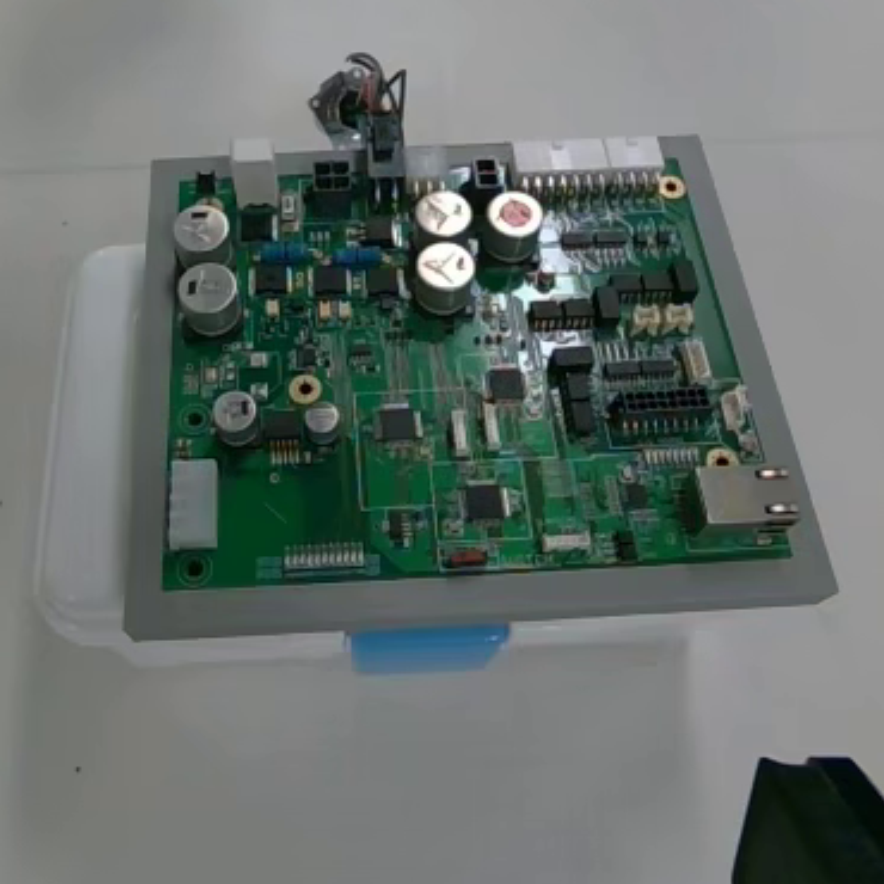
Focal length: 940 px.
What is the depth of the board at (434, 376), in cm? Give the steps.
Physical size: about 16.9 cm
Edges: (171, 385), (737, 367)
Apparent size = sqrt((737 - 171)^2 + (385 - 367)^2) = 566 px
Distance = focal length * physical size / apparent size = 940 * 16.9 / 566 = 28.1 cm
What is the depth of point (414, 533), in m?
0.26
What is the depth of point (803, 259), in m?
0.47
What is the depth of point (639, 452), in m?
0.27
